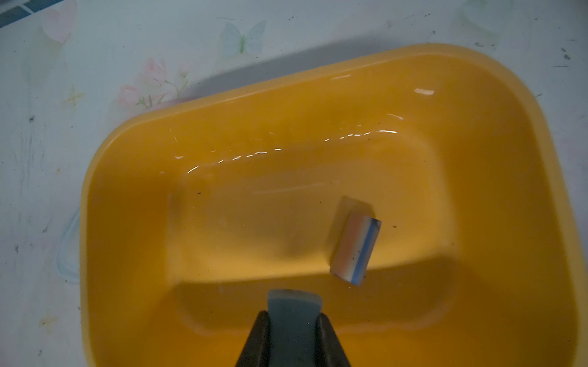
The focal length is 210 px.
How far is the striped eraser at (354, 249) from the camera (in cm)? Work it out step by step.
Actual span ≈ 4.3 cm
Edges: (344, 279), (366, 216)
Span in the image = √((366 − 344)² + (279 − 216)²) = 67 px
Distance = focal length × actual span / span in the image = 210 × 4.3 / 67 = 13.5 cm
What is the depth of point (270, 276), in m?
0.159
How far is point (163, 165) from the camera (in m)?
0.160
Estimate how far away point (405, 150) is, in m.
0.150
